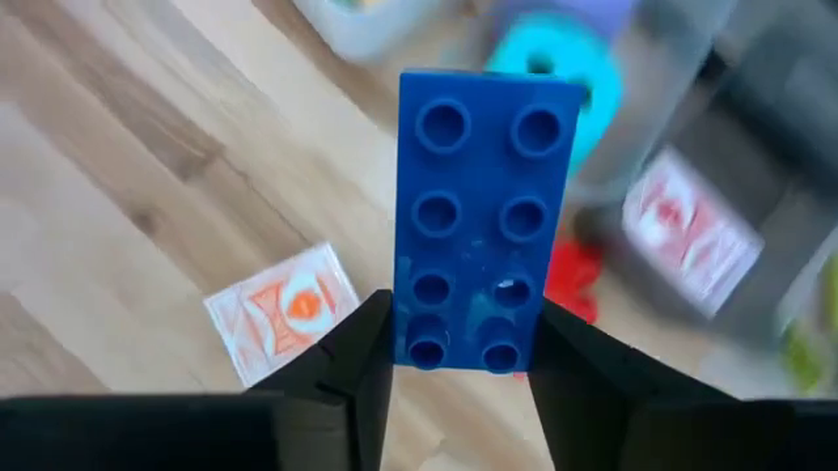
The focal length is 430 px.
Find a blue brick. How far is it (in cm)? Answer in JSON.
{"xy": [487, 123], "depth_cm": 8.0}
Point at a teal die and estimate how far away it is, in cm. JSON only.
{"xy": [547, 46], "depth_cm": 25.6}
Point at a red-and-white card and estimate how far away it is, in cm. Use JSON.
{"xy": [694, 237], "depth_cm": 29.8}
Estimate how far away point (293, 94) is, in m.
0.324
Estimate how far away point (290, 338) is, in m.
0.286
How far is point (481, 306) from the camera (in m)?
0.095
